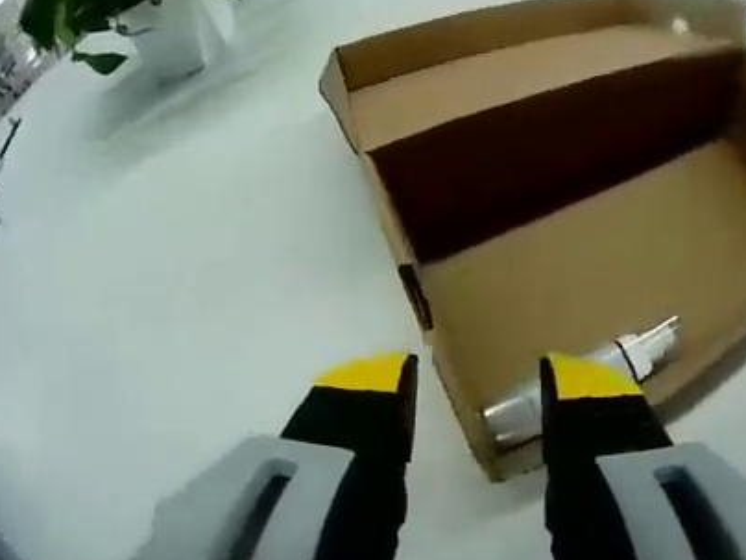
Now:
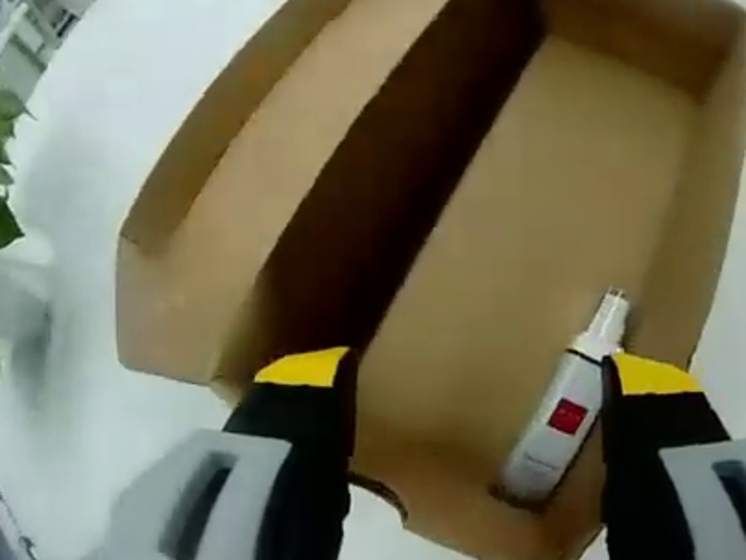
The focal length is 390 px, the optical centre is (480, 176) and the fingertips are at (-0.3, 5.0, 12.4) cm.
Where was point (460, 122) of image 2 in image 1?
[621, 154]
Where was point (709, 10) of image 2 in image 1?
out of view
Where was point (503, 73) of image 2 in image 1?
[676, 140]
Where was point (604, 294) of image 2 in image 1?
[664, 321]
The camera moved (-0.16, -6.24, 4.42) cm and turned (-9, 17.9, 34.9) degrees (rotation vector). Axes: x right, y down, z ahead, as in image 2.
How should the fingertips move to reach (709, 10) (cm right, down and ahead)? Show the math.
In image 1: out of view, so can't triangulate
Depth by eye: about 18.9 cm
Right of the camera: about 13.8 cm
Down from the camera: about -10.0 cm
Offset = (right, down, depth) - fingertips = (13.8, -10.0, 18.9) - (-0.3, 5.0, 12.4) = (14.1, -15.0, 6.5) cm
Between the fingers? no
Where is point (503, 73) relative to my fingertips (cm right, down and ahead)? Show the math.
In image 1: (676, 140)
Lens distortion: too large to triangulate
Depth by eye: about 25.7 cm
Right of the camera: about 1.5 cm
Down from the camera: about -7.0 cm
Offset = (right, down, depth) - fingertips = (1.5, -7.0, 25.7) - (-0.3, 5.0, 12.4) = (1.8, -12.0, 13.3) cm
Between the fingers? no
